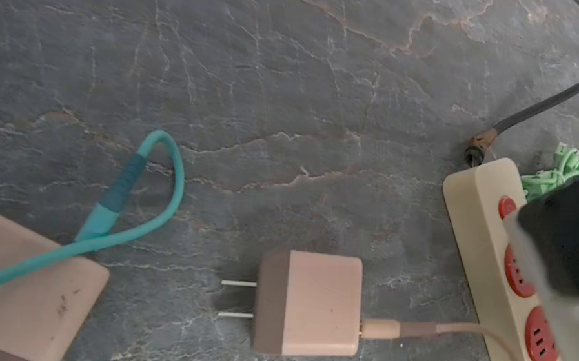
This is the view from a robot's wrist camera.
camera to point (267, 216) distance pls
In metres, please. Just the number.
0.218
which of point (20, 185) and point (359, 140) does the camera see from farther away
point (359, 140)
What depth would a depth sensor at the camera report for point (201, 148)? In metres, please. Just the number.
0.212
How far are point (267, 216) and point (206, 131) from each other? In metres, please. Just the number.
0.046
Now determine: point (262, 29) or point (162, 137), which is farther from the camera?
point (262, 29)
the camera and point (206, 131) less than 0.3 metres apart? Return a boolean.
true
